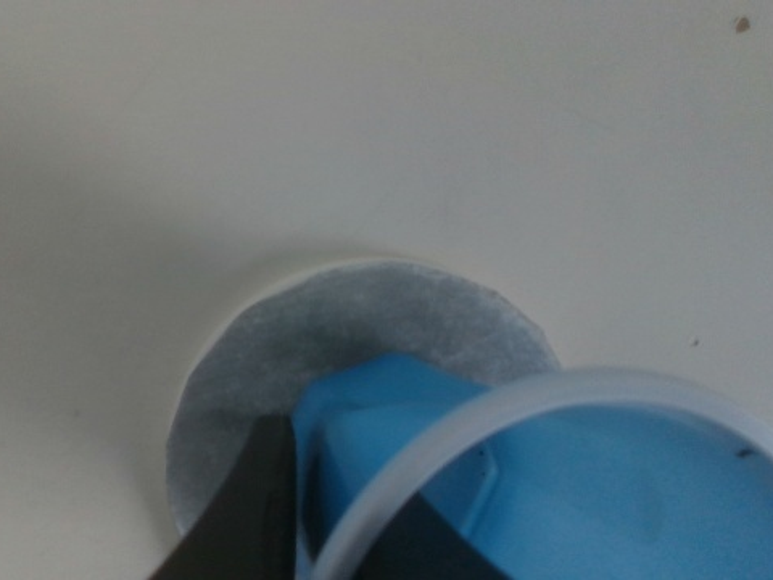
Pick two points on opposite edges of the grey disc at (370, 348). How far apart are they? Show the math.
True size ≈ 7.3 cm
Opposite edges: (167, 438), (497, 293)
Size in the image = √((497 - 167)² + (438 - 293)²) = 360 px
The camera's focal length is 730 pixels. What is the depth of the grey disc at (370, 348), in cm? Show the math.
Depth = focal length · true size / size in the image = 730 · 7.3 / 360 = 14.8 cm
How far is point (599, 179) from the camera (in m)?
0.158
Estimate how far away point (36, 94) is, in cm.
13.7
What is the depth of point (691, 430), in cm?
15.8
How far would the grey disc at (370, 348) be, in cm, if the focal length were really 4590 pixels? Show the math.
Depth = focal length · true size / size in the image = 4590 · 7.3 / 360 = 93.1 cm
